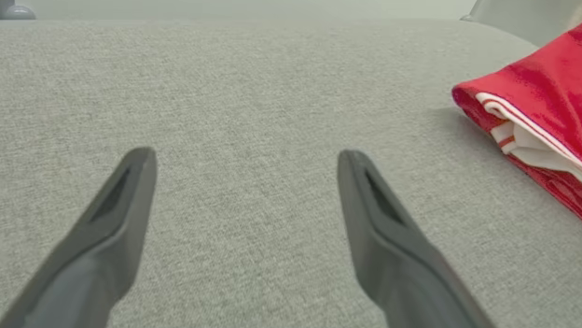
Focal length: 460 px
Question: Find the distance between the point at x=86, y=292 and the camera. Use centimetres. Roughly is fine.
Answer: 7 centimetres.

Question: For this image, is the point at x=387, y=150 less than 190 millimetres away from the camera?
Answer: No.

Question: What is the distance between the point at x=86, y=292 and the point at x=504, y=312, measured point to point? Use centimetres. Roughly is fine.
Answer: 19 centimetres.

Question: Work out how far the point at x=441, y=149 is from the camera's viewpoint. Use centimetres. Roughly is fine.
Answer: 30 centimetres.

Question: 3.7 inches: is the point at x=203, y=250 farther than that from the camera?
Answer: Yes.

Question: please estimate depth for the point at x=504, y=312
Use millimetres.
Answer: 210 millimetres.

